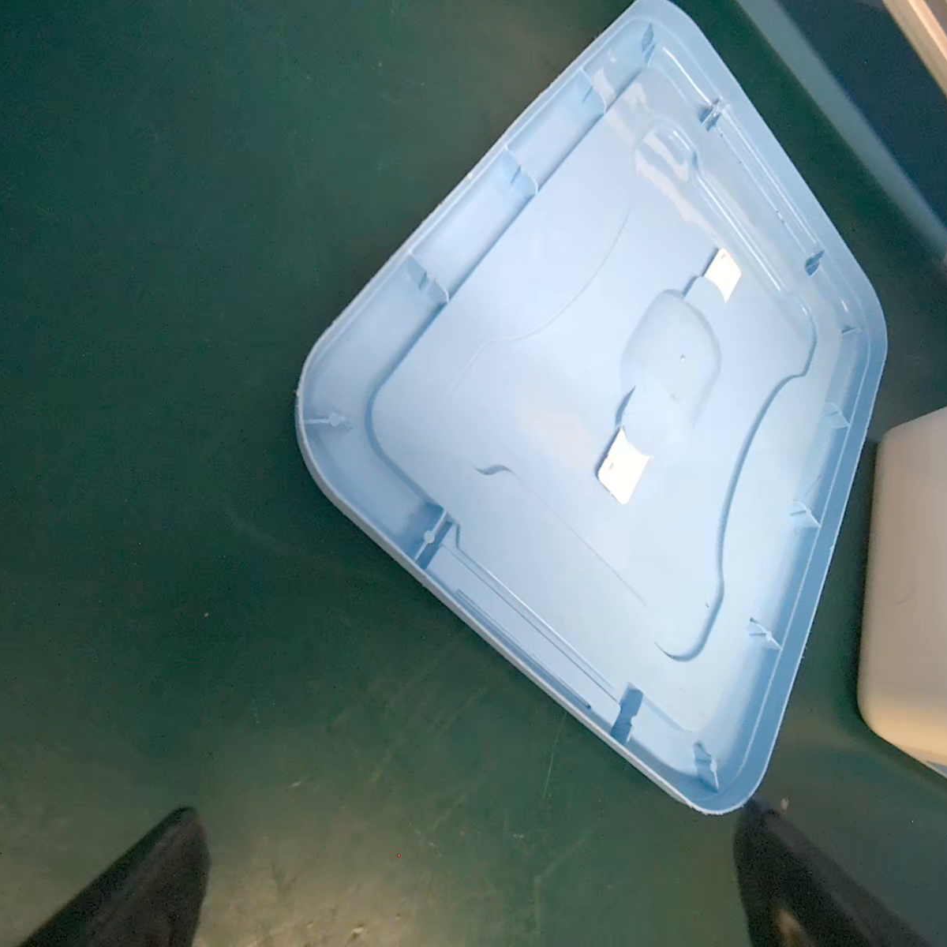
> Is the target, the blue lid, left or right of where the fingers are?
right
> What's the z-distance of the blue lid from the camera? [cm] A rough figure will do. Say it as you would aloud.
twenty-three centimetres
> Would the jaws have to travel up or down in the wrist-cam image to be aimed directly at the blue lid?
up
